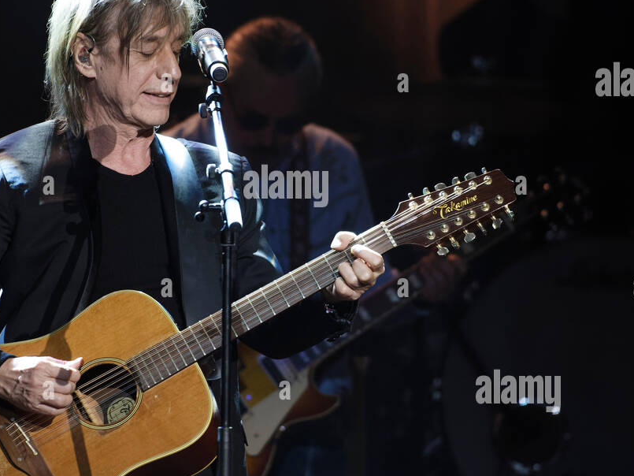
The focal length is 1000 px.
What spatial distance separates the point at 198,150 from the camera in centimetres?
283

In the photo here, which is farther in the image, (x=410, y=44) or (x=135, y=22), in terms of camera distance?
(x=410, y=44)

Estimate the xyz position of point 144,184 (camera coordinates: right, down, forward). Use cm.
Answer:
(-47, -15, 269)

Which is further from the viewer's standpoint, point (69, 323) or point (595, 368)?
point (595, 368)

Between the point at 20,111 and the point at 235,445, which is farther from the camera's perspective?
the point at 20,111

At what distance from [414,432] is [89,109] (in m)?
2.21

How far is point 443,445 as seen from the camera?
4.24 metres

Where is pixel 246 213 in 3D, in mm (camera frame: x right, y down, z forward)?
(-194, -69, 2754)

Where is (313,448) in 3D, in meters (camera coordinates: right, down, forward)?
(-0.02, 0.87, 4.13)

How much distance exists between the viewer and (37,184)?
103 inches

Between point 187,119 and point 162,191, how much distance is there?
1.49 meters

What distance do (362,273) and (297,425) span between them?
1.62 meters

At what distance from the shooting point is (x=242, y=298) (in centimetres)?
264

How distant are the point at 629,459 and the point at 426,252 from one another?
4.07ft

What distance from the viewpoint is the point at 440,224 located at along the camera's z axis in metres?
2.68

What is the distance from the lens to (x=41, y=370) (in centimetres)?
242

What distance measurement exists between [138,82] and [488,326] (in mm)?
2159

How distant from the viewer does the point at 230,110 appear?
4.08m

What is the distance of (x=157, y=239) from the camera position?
2.65m

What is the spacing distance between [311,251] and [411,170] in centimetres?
60

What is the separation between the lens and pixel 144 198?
267 centimetres
